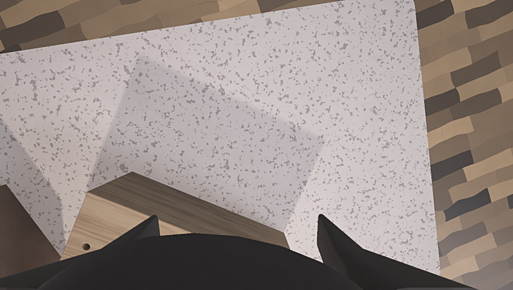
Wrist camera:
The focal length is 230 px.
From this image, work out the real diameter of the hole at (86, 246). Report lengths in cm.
approximately 0.6 cm
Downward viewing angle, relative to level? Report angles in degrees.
approximately 83°
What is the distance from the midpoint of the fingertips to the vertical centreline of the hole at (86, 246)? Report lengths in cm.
approximately 12.8 cm
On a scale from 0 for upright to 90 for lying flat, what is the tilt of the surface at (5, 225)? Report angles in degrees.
approximately 0°
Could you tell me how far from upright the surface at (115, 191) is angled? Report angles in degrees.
approximately 0°
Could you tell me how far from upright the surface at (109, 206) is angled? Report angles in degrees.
approximately 90°
